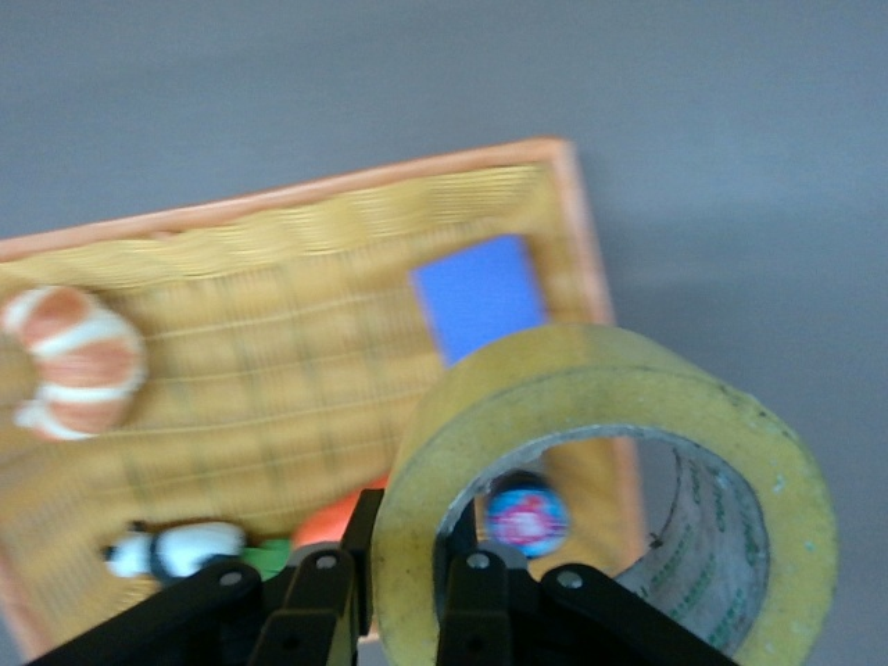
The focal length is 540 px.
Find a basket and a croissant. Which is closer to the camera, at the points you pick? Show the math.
Basket: pixel (275, 311), depth ≈ 36.1 cm
Croissant: pixel (88, 353), depth ≈ 31.6 cm
Compare the depths: 31.6 < 36.1
Closer: croissant
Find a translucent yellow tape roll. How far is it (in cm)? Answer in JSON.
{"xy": [741, 569], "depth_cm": 13.4}
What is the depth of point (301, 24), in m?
0.334
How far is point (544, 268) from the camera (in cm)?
32.8
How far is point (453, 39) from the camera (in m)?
0.338
